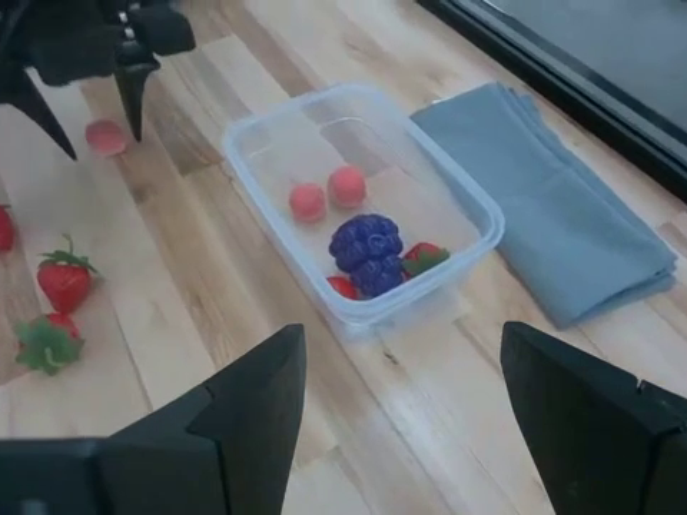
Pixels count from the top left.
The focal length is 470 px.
Need the farther of the spot at pixel x=136, y=236 and the spot at pixel x=452, y=457 from the camera.
The spot at pixel x=136, y=236
What is the distance between the spot at pixel x=633, y=36 and the spot at pixel x=115, y=371, measured point to point?
About 2818 mm
If you measured from the camera, would the spot at pixel x=633, y=36 or the spot at pixel x=113, y=263 be closer?
The spot at pixel x=113, y=263
Let me know whether the spot at pixel x=115, y=371 is farther from the camera than 230 mm. (yes/no)
Yes
